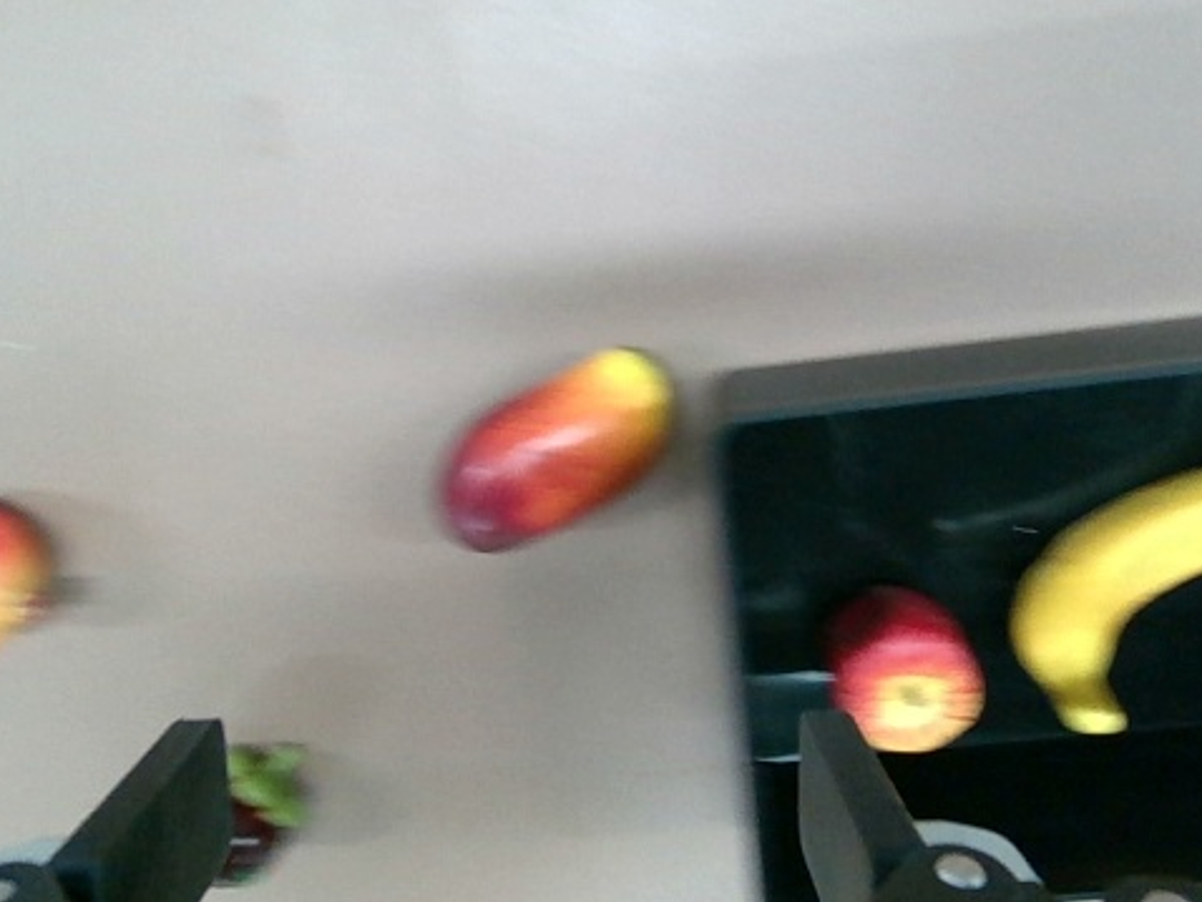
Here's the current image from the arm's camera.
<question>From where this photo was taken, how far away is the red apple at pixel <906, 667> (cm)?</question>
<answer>44.4</answer>
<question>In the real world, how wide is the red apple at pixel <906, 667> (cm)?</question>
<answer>6.7</answer>
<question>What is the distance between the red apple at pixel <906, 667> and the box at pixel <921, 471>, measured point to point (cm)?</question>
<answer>9.6</answer>
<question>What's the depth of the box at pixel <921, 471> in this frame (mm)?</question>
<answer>483</answer>
